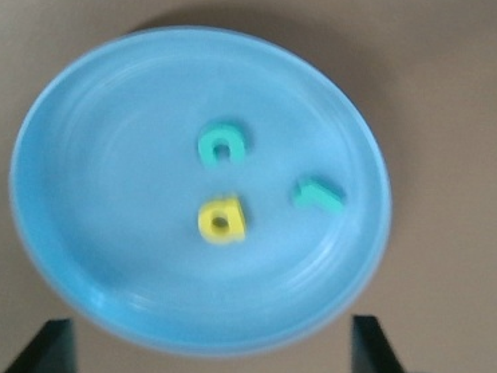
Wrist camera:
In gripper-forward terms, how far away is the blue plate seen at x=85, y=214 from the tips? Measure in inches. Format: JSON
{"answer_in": 5.2}
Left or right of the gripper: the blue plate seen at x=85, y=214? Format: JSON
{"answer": "left"}
